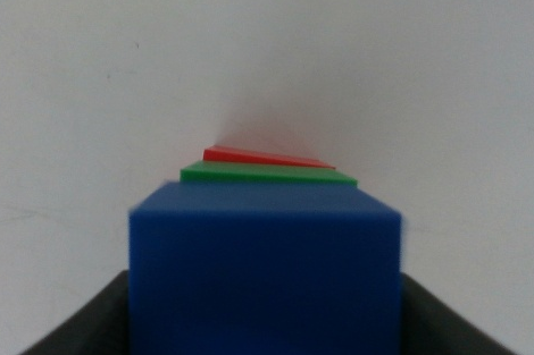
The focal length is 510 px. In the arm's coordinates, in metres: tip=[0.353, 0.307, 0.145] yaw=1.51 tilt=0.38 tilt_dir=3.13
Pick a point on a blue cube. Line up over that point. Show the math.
Blue cube: at (266, 275)
Spot straight below the gripper: (257, 313)
Gap right in the image ≈ 0.001 m
Gap up in the image ≈ 0.012 m
Image right, in the arm's axes = (cos(yaw), sin(yaw)) = (cos(1.51), sin(1.51)) = (0.061, 0.998)
Image up, in the arm's axes = (-sin(yaw), cos(yaw)) = (-0.998, 0.061)
Move = gap right * image right + gap up * image up = 0.001 * (0.061, 0.998) + 0.012 * (-0.998, 0.061) = (-0.012, 0.002) m
New position = tip + move = (0.353, 0.307) + (-0.012, 0.002) = (0.341, 0.309) m
Length of the move = sqrt((-0.012)^2 + 0.002^2) = 0.012 m
Lined up before the move (within 0.02 m)? 0.012 < 0.02, so yes
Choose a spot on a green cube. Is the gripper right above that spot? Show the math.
Green cube: at (267, 175)
Spot straight below the gripper: (257, 313)
Gap right in the image ≈ 0.004 m
Gap up in the image ≈ 0.033 m
Image right, in the arm's axes = (cos(yaw), sin(yaw)) = (cos(1.51), sin(1.51)) = (0.061, 0.998)
Image up, in the arm's axes = (-sin(yaw), cos(yaw)) = (-0.998, 0.061)
Move = gap right * image right + gap up * image up = 0.004 * (0.061, 0.998) + 0.033 * (-0.998, 0.061) = (-0.033, 0.006) m
New position = tip + move = (0.353, 0.307) + (-0.033, 0.006) = (0.320, 0.313) m
Length of the move = sqrt((-0.033)^2 + 0.006^2) = 0.034 m
Lined up (within 0.02 m)? 0.034 >= 0.02, so no
